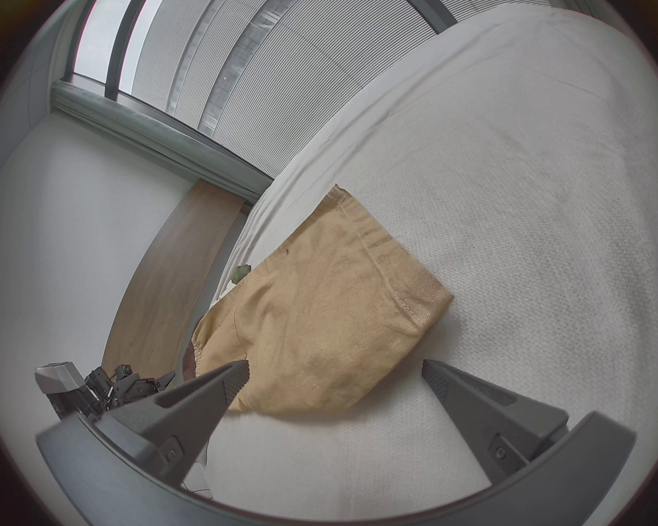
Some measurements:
- the spot at <284, 356> or the spot at <451, 230> nearer to camera
- the spot at <451, 230>
- how far away is the spot at <288, 254> from the camera in this shot
- approx. 0.300 m
- How far is the spot at <332, 408> from where the picture was taken?
- approx. 0.097 m
- Give me the range from the camera to the spot at <261, 234>.
- approx. 0.584 m
- I'd like the distance from the camera to the spot at <273, 309>.
- approx. 0.234 m
- Please determine how far apart the spot at <261, 234> and the spot at <273, 309> are.
- approx. 0.408 m
- what is distance of the spot at <236, 188> to the camera
- approx. 1.195 m
- dist the spot at <236, 188> to the spot at <451, 230>?
- approx. 1.405 m
